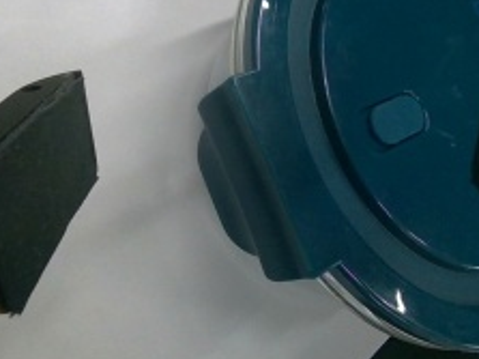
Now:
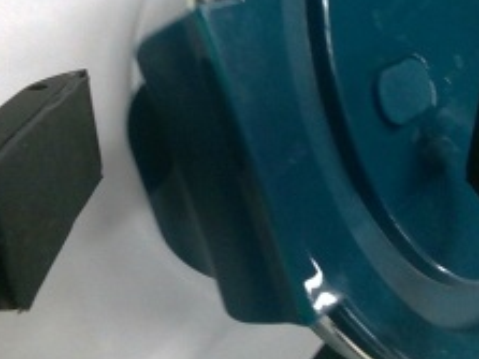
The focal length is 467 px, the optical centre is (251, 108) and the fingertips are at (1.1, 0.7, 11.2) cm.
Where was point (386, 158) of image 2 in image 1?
[381, 169]
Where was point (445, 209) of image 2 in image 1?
[442, 208]
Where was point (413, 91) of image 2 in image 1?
[406, 119]
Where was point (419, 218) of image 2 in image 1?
[415, 212]
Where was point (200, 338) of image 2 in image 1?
[271, 325]
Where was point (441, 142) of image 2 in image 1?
[437, 157]
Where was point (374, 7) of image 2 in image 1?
[368, 60]
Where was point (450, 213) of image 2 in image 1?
[446, 211]
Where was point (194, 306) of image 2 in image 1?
[265, 299]
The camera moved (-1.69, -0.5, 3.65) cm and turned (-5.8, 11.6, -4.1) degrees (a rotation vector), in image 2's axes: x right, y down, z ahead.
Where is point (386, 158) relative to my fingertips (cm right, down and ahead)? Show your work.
Same point in image 1: (381, 169)
Lens distortion: small
Corrected for the turn = (381, 169) rotated by (5.8, -11.6, 4.1) degrees = (280, 125)
Disparity in x = 280 - 386 = -106 px
Pixels from centre = 280 - 251 = 29 px
Depth = (focal length × move right - pixels from centre × move ahead) / disparity = (467 × (-1.69) - 29 × 3.65) / (-106) = (-789.23 - 105.85) / (-106) = -895.08 / (-106) = 8.4 cm
Right of the camera = (x - centre x) × depth / focal length = (386 - 251) × 8.4 / 467 = 2.4 cm
Down from the camera = (y - centre y) × depth / focal length = (158 - 108) × 8.4 / 467 = 0.9 cm
Offset = (right, down, depth) - fingertips = (2.4, 0.9, 8.4) - (1.1, 0.7, 11.2) = (1.3, 0.2, -2.8) cm
Would closing now pinch that exact spot? maybe
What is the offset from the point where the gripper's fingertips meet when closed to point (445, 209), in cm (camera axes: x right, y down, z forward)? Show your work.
Same point in image 1: (442, 208)
Lens distortion: small
Corrected for the turn = (442, 208) rotated by (5.8, -11.6, 4.1) degrees = (331, 164)
Disparity in x = 331 - 445 = -114 px
Pixels from centre = 331 - 251 = 80 px
Depth = (focal length × move right - pixels from centre × move ahead) / disparity = (467 × (-1.69) - 80 × 3.65) / (-114) = (-789.23 - 292) / (-114) = -1081.23 / (-114) = 9.5 cm
Right of the camera = (x - centre x) × depth / focal length = (445 - 251) × 9.5 / 467 = 3.9 cm
Down from the camera = (y - centre y) × depth / focal length = (209 - 108) × 9.5 / 467 = 2.1 cm
Offset = (right, down, depth) - fingertips = (3.9, 2.1, 9.5) - (1.1, 0.7, 11.2) = (2.8, 1.4, -1.7) cm
Would closing now pinch that exact spot? maybe
